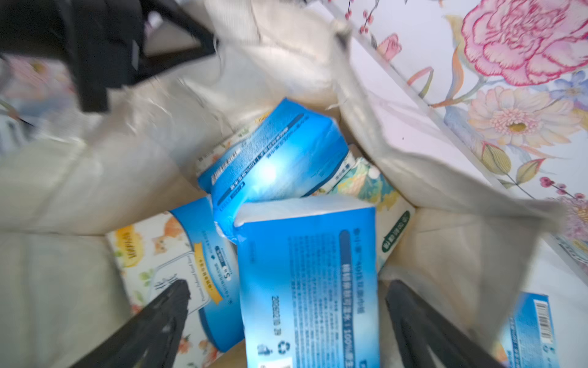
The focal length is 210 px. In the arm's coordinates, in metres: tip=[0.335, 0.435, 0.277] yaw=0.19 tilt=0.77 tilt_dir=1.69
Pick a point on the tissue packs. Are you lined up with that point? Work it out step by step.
Tissue packs: at (305, 270)
Where the gripper would land, going straight down: (284, 282)
Offset right in the image ~ 0.013 m
Offset up in the image ~ 0.007 m
Image right, in the arm's axes = (cos(yaw), sin(yaw)) = (cos(0.19), sin(0.19)) = (0.982, 0.189)
Image up, in the arm's axes = (-sin(yaw), cos(yaw)) = (-0.189, 0.982)
Move = offset right * image right + offset up * image up = 0.013 * (0.982, 0.189) + 0.007 * (-0.189, 0.982) = (0.011, 0.009) m
New position = tip + move = (0.335, 0.435) + (0.011, 0.009) = (0.346, 0.444) m
Length of the move = sqrt(0.011**2 + 0.009**2) = 0.014 m
Lined up (within 0.02 m)? 0.014 < 0.02, so yes
